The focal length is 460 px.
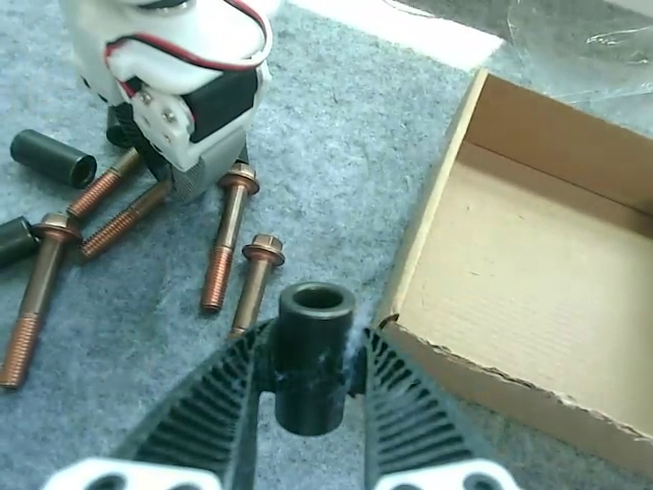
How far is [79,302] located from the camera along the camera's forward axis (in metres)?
0.202

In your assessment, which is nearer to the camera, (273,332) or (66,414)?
(273,332)

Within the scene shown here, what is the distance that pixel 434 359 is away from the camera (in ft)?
0.580

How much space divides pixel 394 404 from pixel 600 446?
14.6 cm

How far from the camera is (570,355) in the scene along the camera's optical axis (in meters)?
0.225

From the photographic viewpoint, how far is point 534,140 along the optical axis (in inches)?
10.35

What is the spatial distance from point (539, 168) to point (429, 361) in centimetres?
15.8

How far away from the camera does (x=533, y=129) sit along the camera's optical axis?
0.257 m

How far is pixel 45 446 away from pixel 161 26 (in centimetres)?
15.8

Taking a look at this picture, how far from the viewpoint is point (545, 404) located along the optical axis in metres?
0.173

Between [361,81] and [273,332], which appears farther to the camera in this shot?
[361,81]

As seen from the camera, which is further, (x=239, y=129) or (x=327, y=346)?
(x=239, y=129)

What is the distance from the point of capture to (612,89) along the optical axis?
1.048ft

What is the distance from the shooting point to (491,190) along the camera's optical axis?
26.7 centimetres

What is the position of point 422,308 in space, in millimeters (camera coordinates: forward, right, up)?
(225, 42, -31)

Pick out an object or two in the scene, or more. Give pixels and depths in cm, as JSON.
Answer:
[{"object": "cardboard box", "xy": [531, 306], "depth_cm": 23.5}]

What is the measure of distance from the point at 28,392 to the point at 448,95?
27.8 cm

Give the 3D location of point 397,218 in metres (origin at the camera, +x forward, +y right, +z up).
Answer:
(0.249, 0.032, 0.015)
